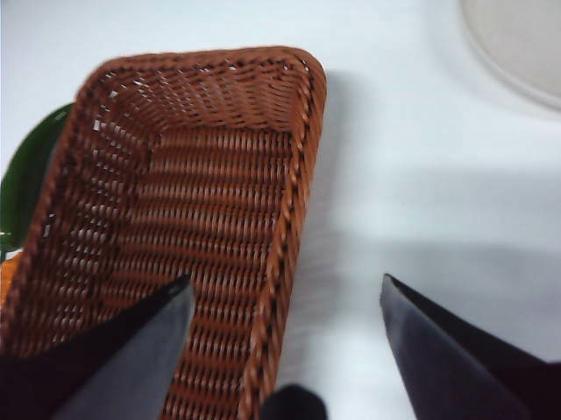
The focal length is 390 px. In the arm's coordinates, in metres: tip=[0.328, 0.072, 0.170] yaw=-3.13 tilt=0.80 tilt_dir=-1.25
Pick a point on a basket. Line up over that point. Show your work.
Basket: pixel (180, 172)
Going straight down, the gripper lands at: (353, 336)
Error right in the picture ~ -0.131 m
Error up in the picture ~ 0.126 m
Picture right, in the arm's axes = (cos(yaw), sin(yaw)) = (cos(-3.13), sin(-3.13)) = (-1.000, -0.012)
Picture up, in the arm's axes = (-sin(yaw), cos(yaw)) = (0.012, -1.000)
Move = error right * picture right + error up * picture up = -0.131 * (-1.000, -0.012) + 0.126 * (0.012, -1.000) = (0.133, -0.124) m
New position = tip + move = (0.328, 0.072) + (0.133, -0.124) = (0.461, -0.052) m
Distance to move = sqrt(0.133**2 + (-0.124)**2) = 0.182 m
Lined up before the move (within 0.02 m)? 0.182 >= 0.02, so no
